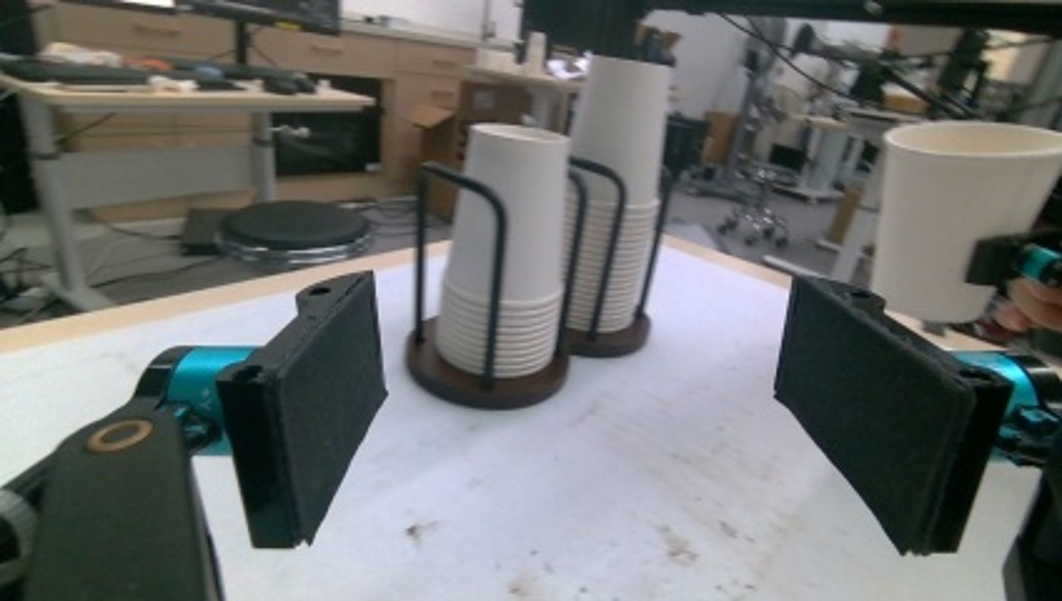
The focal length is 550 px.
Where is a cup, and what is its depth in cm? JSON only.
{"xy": [970, 171], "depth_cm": 24.8}
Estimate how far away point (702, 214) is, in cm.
343.0
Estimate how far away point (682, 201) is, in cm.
370.4
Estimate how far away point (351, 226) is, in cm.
121.6
